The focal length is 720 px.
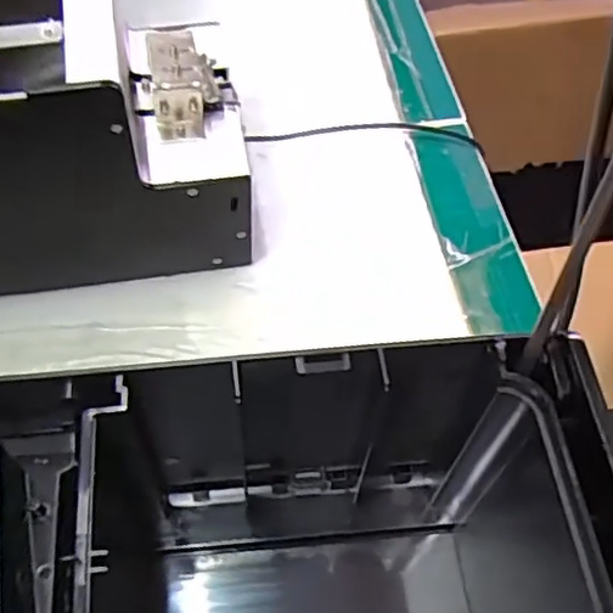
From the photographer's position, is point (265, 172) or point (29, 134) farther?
point (265, 172)

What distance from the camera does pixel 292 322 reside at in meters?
0.414

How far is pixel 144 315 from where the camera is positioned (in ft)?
1.332

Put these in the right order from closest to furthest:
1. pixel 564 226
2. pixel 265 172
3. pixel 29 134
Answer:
pixel 29 134
pixel 265 172
pixel 564 226

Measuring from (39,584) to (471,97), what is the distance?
1.069 m

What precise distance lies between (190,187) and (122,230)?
1.78 inches

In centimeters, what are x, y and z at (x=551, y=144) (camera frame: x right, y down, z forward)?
(40.8, -26.9, 125.2)

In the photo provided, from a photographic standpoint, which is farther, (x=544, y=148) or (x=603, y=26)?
(x=544, y=148)

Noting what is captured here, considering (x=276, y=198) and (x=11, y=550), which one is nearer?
(x=11, y=550)

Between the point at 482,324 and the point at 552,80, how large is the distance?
33.55 inches

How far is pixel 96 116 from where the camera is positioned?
31.8 cm

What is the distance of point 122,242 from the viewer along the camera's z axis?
0.389 m

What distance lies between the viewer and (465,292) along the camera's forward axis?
0.430m

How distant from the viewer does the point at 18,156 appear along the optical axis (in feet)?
1.080

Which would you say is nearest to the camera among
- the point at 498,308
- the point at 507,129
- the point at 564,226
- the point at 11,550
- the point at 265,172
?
the point at 11,550

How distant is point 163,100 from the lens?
378 mm

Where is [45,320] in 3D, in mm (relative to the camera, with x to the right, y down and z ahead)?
(-148, 8, 400)

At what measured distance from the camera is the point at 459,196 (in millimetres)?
472

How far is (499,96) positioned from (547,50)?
3.77 inches

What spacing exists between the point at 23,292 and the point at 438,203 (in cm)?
25.8

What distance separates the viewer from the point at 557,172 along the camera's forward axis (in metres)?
1.312

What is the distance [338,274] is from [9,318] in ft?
0.631

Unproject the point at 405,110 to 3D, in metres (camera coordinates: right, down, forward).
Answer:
(0.068, -0.136, 0.515)
